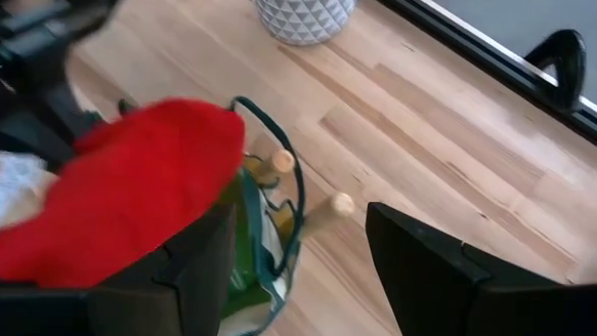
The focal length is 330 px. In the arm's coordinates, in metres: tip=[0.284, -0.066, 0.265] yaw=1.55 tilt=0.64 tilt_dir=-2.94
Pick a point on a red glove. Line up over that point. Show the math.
Red glove: pixel (150, 173)
Where the gripper would land: (321, 231)
Error right in the picture ≈ -0.076 m
Error up in the picture ≈ 0.022 m
Picture right, in the arm's axes = (cos(yaw), sin(yaw)) = (cos(1.55), sin(1.55)) = (0.021, 1.000)
Picture up, in the arm's axes = (-sin(yaw), cos(yaw)) = (-1.000, 0.021)
Move = error right × picture right + error up × picture up = -0.076 × (0.021, 1.000) + 0.022 × (-1.000, 0.021) = (-0.024, -0.076) m
Target = tip + move = (0.284, -0.066) + (-0.024, -0.076) = (0.260, -0.142) m
Length of the move = √((-0.024)² + (-0.076)²) = 0.080 m
Lined up before moving (within 0.02 m)? 0.080 ≥ 0.02, so no
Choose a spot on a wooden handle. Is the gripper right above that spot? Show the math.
Wooden handle: pixel (336, 208)
Where the gripper would land: (321, 231)
Error right in the picture ≈ 0.011 m
Error up in the picture ≈ 0.011 m
Picture right, in the arm's axes = (cos(yaw), sin(yaw)) = (cos(1.55), sin(1.55)) = (0.021, 1.000)
Picture up, in the arm's axes = (-sin(yaw), cos(yaw)) = (-1.000, 0.021)
Move = error right × picture right + error up × picture up = 0.011 × (0.021, 1.000) + 0.011 × (-1.000, 0.021) = (-0.011, 0.011) m
Target = tip + move = (0.284, -0.066) + (-0.011, 0.011) = (0.273, -0.055) m
Length of the move = √((-0.011)² + 0.011²) = 0.016 m
Lined up (within 0.02 m)? 0.016 < 0.02, so yes
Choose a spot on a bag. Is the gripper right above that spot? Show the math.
Bag: pixel (267, 245)
Where the gripper would land: (321, 231)
Error right in the picture ≈ -0.040 m
Error up in the picture ≈ -0.010 m
Picture right, in the arm's axes = (cos(yaw), sin(yaw)) = (cos(1.55), sin(1.55)) = (0.021, 1.000)
Picture up, in the arm's axes = (-sin(yaw), cos(yaw)) = (-1.000, 0.021)
Move = error right × picture right + error up × picture up = -0.040 × (0.021, 1.000) + (-0.010) × (-1.000, 0.021) = (0.009, -0.040) m
Target = tip + move = (0.284, -0.066) + (0.009, -0.040) = (0.293, -0.106) m
Length of the move = √(0.009² + (-0.040)²) = 0.041 m
Lined up (within 0.02 m)? 0.041 ≥ 0.02, so no
